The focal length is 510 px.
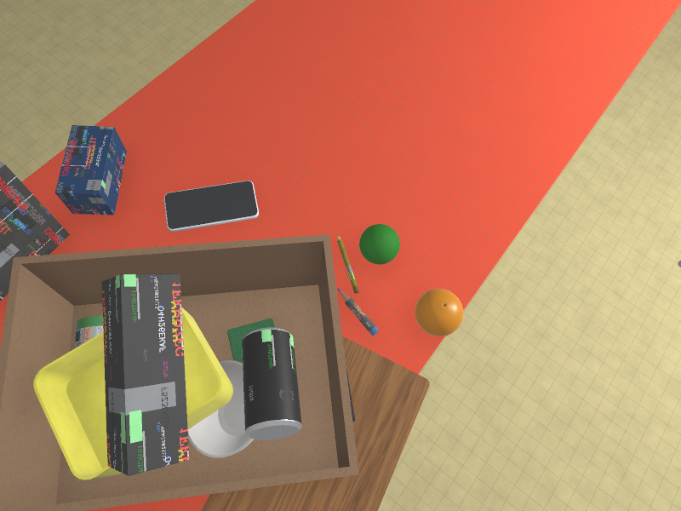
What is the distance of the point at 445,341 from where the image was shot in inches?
64.87

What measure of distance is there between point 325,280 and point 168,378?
0.776 ft

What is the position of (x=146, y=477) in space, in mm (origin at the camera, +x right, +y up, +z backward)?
(-267, -305, -704)

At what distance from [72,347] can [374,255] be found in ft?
1.568

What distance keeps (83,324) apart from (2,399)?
0.518 feet

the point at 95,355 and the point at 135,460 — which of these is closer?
the point at 135,460

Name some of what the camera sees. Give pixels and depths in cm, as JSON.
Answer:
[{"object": "can", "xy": [270, 385], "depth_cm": 59.4}, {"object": "ball", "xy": [380, 244], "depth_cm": 80.9}, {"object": "pen", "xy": [347, 265], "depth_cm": 85.0}, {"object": "box", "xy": [144, 372], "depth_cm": 55.7}]

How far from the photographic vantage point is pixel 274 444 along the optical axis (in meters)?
0.733

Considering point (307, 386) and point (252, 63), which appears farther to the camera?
point (252, 63)

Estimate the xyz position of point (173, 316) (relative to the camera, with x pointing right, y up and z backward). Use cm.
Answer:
(-19.2, -7.0, -58.7)

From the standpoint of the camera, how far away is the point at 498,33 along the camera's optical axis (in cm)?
110.5

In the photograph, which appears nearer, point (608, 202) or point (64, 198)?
point (64, 198)

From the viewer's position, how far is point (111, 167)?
842 millimetres

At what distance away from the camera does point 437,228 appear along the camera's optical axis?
0.900 meters

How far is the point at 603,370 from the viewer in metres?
1.650

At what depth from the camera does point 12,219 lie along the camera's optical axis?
2.350ft

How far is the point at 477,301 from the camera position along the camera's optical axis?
1.714 m

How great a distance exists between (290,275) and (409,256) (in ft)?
0.705
